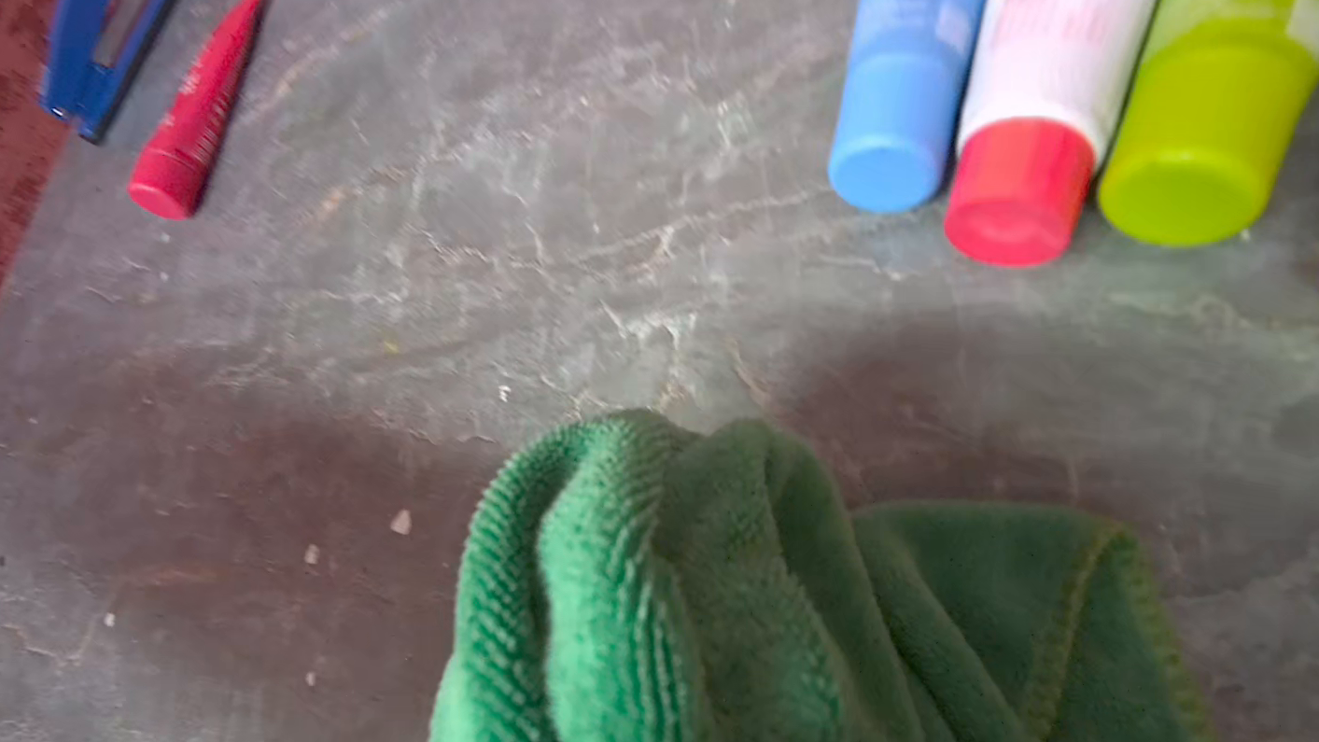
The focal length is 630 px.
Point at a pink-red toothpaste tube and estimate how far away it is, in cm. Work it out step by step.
Pixel: (175, 161)
Opposite edges: (156, 214), (228, 14)
Span in pixels = √((228 − 156)² + (214 − 14)²) = 213 px
Actual span ≈ 12.9 cm
Depth = focal length × actual span / span in pixels = 630 × 12.9 / 213 = 38.2 cm
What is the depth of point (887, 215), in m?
0.177
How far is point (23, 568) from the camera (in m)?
0.355
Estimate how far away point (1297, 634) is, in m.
0.119
